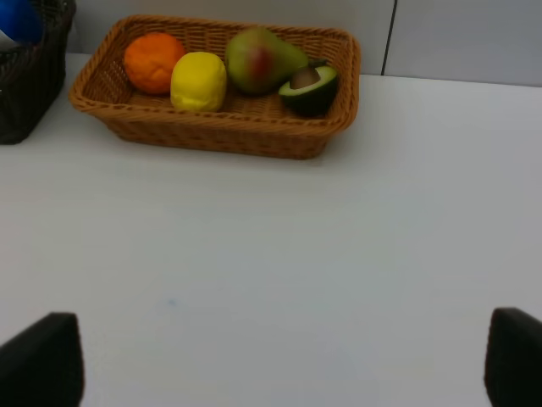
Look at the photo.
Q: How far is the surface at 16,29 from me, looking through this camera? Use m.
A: 0.517 meters
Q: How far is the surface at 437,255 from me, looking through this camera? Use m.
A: 0.480 meters
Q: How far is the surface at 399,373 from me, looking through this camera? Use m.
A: 0.401 meters
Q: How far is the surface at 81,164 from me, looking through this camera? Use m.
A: 0.556 meters
